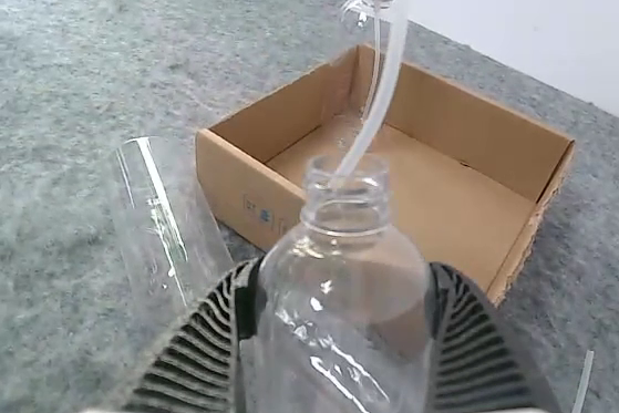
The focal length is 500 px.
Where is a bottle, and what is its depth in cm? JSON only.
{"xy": [343, 302], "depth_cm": 11.3}
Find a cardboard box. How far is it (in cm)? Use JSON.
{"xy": [478, 169], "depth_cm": 37.5}
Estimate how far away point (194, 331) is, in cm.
9.9
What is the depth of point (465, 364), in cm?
9.2
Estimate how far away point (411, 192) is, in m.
0.35
